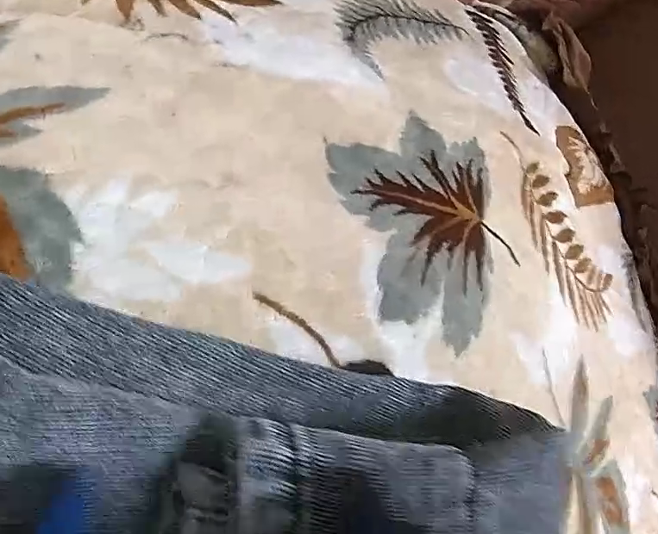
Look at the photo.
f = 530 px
foreground pick, the spot at (311,226) vs the spot at (45,288):
the spot at (45,288)
measured depth of the spot at (598,476):
29.0 cm
straight-line distance the spot at (211,147) to the spot at (45,288):
9.3 cm
the spot at (465,15) z distance from camera:
55.5 cm
distance from camera to the spot at (397,345):
21.6 cm
